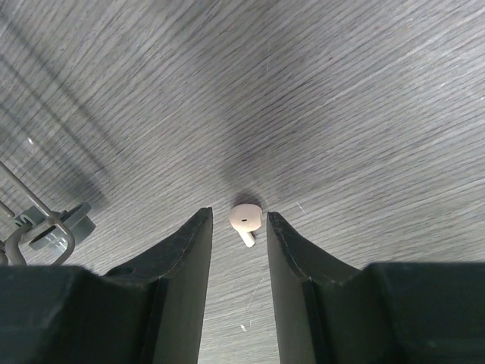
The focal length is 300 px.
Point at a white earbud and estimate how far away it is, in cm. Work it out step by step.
Pixel: (246, 215)
Edge pixels: (232, 225), (261, 225)
Span in the image = 261 − 232 = 29 px
Physical span ≈ 1.6 cm
Distance = focal length × physical span ÷ span in the image = 300 × 1.6 ÷ 29 = 16.6 cm
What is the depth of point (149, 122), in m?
0.150
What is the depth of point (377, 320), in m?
0.033
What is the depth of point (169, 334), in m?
0.067
